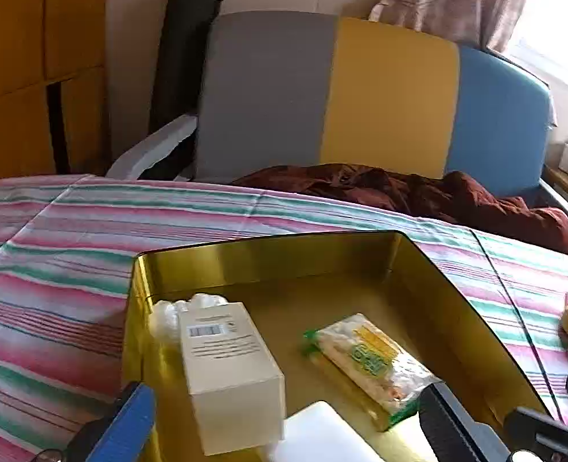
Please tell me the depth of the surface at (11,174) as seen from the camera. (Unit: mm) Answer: About 797 millimeters.
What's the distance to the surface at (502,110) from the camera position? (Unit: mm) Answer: About 918 millimeters.
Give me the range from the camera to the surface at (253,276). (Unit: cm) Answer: About 35.4 centimeters.
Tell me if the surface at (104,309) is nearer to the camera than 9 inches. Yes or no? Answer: No.
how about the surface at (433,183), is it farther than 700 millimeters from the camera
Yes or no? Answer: Yes.
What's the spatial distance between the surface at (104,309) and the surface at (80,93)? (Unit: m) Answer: About 1.121 meters.
